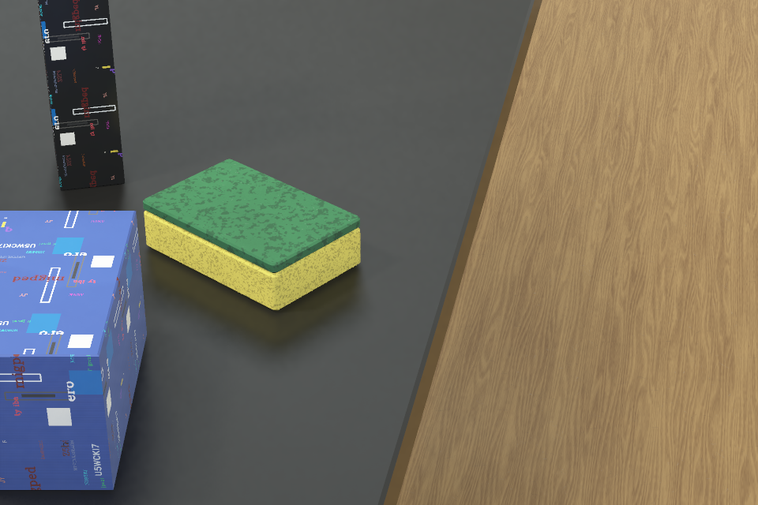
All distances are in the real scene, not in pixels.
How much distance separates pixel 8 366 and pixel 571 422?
47.55 inches

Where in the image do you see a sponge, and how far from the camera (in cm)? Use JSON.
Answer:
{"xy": [253, 233], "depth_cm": 87.0}

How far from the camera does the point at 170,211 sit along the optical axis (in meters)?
0.89

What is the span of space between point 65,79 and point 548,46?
1.85m

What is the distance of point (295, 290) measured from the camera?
86.3 cm

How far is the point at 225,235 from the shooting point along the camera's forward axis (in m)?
0.87

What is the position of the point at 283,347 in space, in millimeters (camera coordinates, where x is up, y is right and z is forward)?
(-48, -48, 832)

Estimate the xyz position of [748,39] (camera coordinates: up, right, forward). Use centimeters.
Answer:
(35.1, 60.8, 273.8)

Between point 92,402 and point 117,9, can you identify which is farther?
point 117,9

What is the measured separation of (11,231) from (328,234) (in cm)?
16.9

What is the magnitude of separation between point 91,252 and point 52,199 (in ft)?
0.67

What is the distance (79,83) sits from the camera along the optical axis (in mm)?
939

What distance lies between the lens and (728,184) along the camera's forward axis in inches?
91.07

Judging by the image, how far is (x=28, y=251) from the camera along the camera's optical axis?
2.528ft

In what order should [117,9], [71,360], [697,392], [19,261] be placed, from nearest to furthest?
[71,360] < [19,261] < [117,9] < [697,392]

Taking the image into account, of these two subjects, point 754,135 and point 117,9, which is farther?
point 754,135

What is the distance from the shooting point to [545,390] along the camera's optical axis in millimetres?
1893

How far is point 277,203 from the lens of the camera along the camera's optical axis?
898 mm
